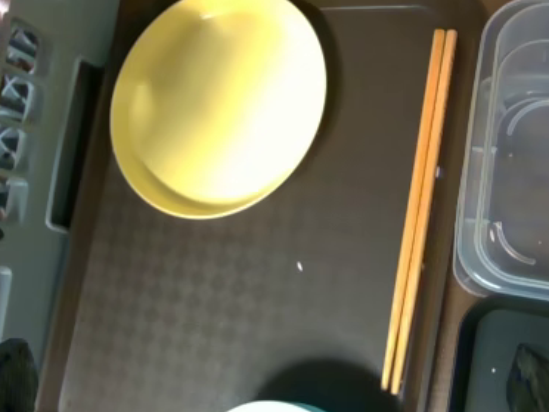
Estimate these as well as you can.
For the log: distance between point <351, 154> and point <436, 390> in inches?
6.4
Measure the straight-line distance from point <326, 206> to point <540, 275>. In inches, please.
5.4
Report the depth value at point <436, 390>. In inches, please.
11.5
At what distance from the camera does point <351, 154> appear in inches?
13.3
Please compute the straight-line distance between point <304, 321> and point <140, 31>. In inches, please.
11.3
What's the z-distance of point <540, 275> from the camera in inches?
11.1
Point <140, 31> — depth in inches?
16.6
